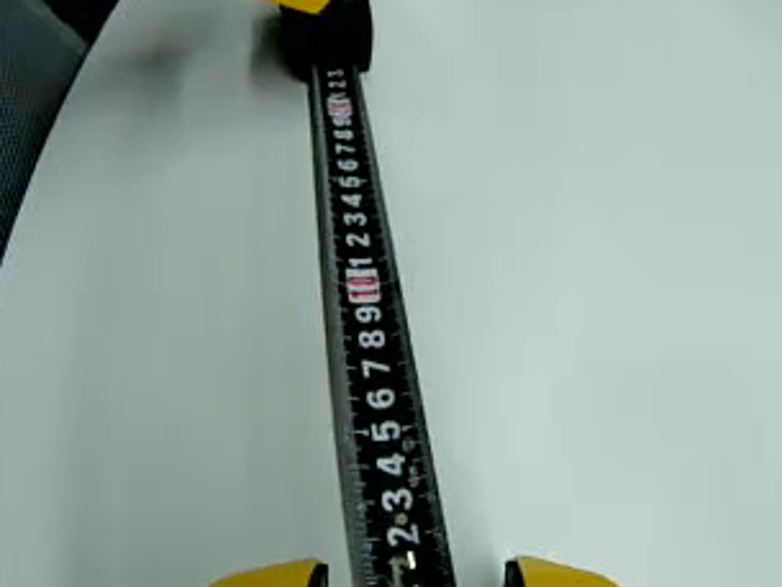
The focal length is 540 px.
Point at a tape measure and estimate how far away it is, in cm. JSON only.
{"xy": [388, 472], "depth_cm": 14.2}
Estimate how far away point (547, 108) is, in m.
0.229
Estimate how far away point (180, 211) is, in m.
0.211
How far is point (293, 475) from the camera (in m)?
0.154
